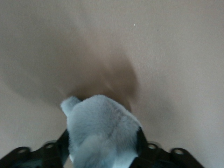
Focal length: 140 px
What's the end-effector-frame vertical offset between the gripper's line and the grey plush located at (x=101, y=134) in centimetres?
In the end effector frame, the vertical misalignment between the approach axis and the grey plush located at (x=101, y=134) is 2.2cm up.
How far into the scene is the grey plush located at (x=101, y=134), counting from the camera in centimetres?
The grey plush located at (x=101, y=134) has a depth from the camera of 12.1cm.
